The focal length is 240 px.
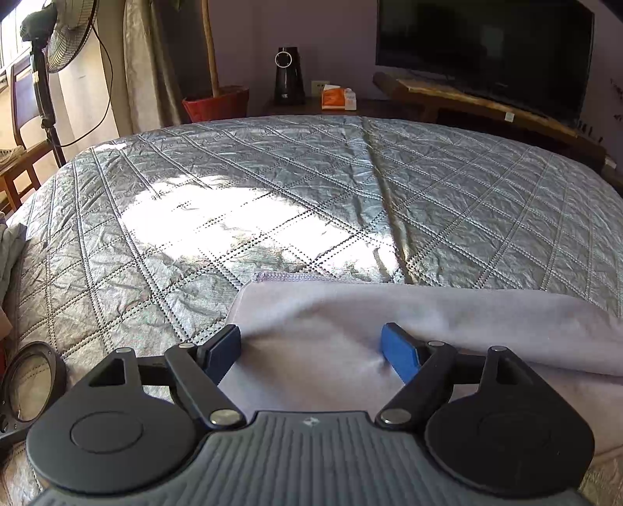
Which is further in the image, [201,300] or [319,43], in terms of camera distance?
[319,43]

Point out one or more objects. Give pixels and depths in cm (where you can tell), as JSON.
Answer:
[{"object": "grey quilted bed", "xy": [312, 187], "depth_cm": 27.5}, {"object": "pale lilac garment", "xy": [345, 324], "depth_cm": 14.7}, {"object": "television", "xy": [483, 51], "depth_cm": 71.2}, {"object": "orange tissue box", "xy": [337, 97], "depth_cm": 93.7}, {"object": "fan", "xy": [58, 39]}, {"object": "red plant pot", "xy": [216, 103], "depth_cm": 82.0}]

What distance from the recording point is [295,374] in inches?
5.34

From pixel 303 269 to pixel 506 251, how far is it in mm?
181

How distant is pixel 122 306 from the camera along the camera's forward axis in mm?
173

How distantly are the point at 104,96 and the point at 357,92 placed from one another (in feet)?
3.662

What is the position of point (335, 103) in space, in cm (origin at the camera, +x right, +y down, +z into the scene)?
(9.8, -60.2, 94.7)

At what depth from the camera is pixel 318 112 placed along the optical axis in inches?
36.50

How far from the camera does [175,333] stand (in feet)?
0.522

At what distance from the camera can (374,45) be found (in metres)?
0.985

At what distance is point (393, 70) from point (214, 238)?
4.107 ft

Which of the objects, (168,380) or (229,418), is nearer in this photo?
(229,418)

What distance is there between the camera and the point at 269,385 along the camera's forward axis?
0.133m

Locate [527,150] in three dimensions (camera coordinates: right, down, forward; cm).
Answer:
(44.4, -22.9, 41.3)

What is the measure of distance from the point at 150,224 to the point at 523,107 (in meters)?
1.340

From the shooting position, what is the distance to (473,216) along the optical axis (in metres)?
0.244

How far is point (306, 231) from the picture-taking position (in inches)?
8.95

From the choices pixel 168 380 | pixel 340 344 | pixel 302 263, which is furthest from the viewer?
pixel 302 263
